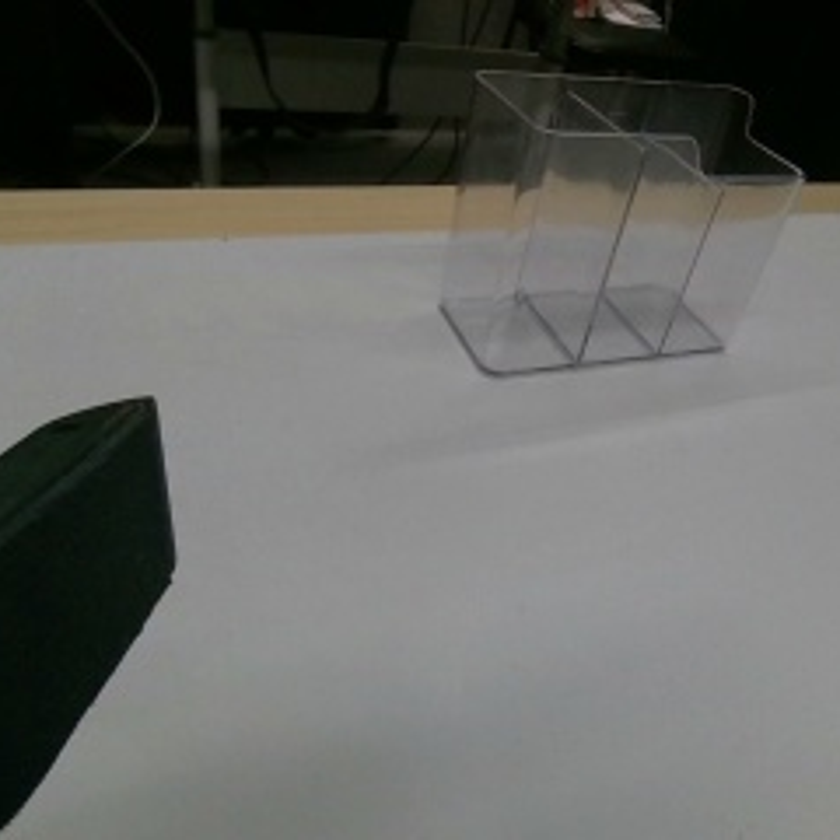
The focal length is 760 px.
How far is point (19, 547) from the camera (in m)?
0.07
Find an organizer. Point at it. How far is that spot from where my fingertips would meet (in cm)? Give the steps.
Where the fingertips would meet: at (547, 433), depth ~ 11.2 cm
Organizer: at (624, 194), depth ~ 27.6 cm
Forward = object depth - fingertip depth = 27.6 - 11.2 = 16.4 cm
Right of the fingertips ~ 4.3 cm
Down from the fingertips ~ -8.4 cm
Straight-line distance = sqrt(forward**2 + right**2 + down**2) = sqrt(16.4**2 + 4.3**2 + (-8.4)**2) = 18.9 cm
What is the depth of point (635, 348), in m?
0.33
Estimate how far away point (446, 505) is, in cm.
25.3
